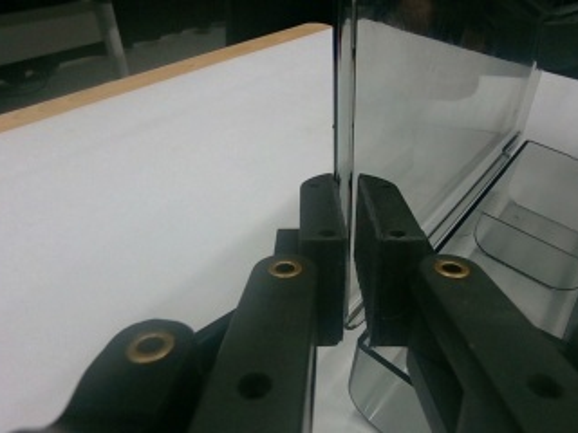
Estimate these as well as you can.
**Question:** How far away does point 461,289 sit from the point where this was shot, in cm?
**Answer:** The distance from the camera to point 461,289 is 6.5 cm.

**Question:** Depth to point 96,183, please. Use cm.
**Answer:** The estimated depth of point 96,183 from the camera is 25.5 cm.

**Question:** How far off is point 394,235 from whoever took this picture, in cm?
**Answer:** The distance from the camera to point 394,235 is 8.0 cm.

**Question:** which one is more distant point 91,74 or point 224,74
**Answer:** Of point 91,74 and point 224,74, the one with the larger depth is point 91,74.

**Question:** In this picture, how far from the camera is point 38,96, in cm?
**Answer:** The estimated depth of point 38,96 from the camera is 175.2 cm.

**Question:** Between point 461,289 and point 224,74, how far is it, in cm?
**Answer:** Going straight from point 224,74 to point 461,289 covers 36.7 cm.

